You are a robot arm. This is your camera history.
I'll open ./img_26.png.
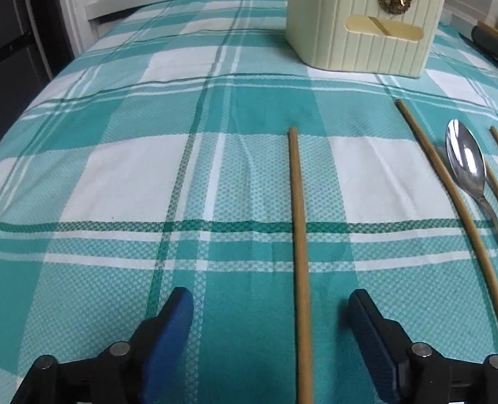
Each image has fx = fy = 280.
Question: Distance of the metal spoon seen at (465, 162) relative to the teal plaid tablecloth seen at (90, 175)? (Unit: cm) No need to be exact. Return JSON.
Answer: {"estimate_cm": 27}

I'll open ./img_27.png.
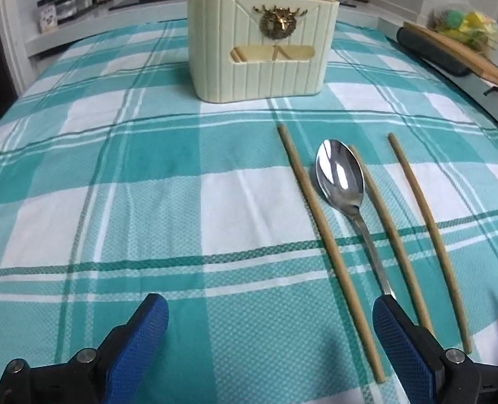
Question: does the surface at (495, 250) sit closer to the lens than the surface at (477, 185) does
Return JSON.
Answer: {"estimate": true}

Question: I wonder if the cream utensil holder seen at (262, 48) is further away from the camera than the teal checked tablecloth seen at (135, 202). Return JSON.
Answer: {"estimate": true}

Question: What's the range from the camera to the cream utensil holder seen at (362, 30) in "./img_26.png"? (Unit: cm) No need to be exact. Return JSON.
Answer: {"estimate_cm": 22}

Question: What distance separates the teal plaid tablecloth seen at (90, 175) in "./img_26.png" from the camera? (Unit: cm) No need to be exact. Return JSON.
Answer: {"estimate_cm": 17}

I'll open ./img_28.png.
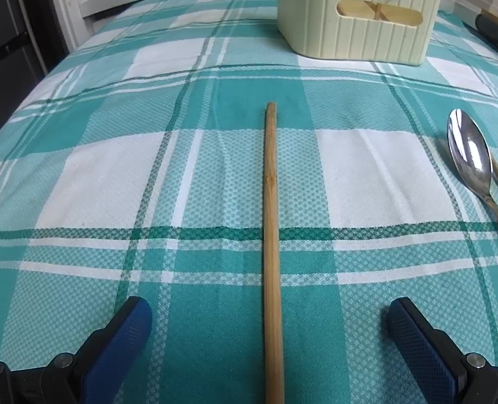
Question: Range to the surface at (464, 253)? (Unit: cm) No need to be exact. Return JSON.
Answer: {"estimate_cm": 11}

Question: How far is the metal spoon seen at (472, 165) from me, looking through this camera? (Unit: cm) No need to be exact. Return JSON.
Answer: {"estimate_cm": 13}

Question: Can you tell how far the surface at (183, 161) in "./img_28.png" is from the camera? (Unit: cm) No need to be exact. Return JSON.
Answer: {"estimate_cm": 16}

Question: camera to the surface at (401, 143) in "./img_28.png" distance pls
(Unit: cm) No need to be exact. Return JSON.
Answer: {"estimate_cm": 16}

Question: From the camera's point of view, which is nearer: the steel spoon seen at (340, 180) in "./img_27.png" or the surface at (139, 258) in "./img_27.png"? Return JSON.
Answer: {"estimate": "surface at (139, 258) in \"./img_27.png\""}

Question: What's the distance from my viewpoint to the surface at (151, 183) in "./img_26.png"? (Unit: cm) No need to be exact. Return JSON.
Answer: {"estimate_cm": 16}

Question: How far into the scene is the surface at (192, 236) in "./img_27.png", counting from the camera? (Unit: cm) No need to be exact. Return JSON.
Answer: {"estimate_cm": 18}

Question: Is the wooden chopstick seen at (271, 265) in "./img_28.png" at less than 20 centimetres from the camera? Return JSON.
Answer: {"estimate": true}

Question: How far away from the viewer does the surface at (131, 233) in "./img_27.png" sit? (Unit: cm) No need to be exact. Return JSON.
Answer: {"estimate_cm": 18}

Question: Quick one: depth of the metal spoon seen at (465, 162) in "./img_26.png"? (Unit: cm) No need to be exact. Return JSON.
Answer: {"estimate_cm": 15}

